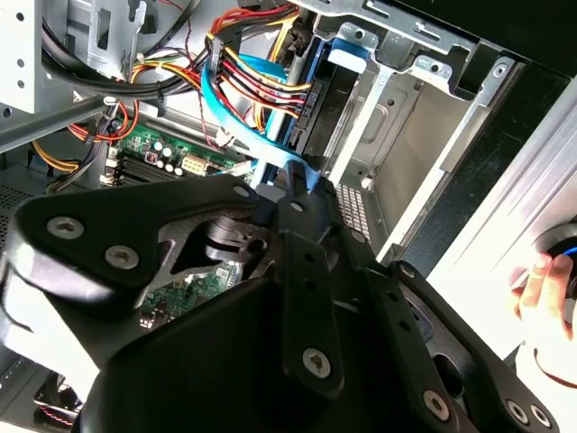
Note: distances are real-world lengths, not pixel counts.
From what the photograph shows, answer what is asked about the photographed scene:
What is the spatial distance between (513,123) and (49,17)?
0.329 m

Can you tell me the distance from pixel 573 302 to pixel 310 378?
382 millimetres

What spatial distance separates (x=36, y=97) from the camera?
17.7cm

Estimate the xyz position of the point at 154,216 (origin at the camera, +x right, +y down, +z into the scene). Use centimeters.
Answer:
(-3.1, 0.0, 8.3)

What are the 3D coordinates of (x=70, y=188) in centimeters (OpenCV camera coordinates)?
(-23.0, -2.8, 37.7)

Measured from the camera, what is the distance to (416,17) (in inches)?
5.43

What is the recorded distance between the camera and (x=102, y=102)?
0.976 feet

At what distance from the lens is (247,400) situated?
0.202ft

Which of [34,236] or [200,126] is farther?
[200,126]

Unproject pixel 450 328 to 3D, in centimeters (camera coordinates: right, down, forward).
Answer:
(4.7, 3.3, 10.1)

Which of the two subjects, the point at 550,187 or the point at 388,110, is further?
the point at 550,187

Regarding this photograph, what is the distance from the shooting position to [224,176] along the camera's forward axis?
0.370ft

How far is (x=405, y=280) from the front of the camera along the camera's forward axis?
116 mm

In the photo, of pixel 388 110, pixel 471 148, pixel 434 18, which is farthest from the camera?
pixel 388 110

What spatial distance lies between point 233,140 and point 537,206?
30.6 centimetres

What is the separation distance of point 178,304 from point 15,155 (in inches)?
9.30

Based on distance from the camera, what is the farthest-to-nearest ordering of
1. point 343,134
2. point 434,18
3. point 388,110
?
1. point 388,110
2. point 343,134
3. point 434,18

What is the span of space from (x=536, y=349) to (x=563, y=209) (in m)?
0.143

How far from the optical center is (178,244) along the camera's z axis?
0.308ft

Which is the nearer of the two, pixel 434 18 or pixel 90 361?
pixel 90 361

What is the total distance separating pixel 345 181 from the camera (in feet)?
1.126

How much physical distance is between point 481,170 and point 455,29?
6.0 cm

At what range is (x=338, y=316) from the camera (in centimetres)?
9.1
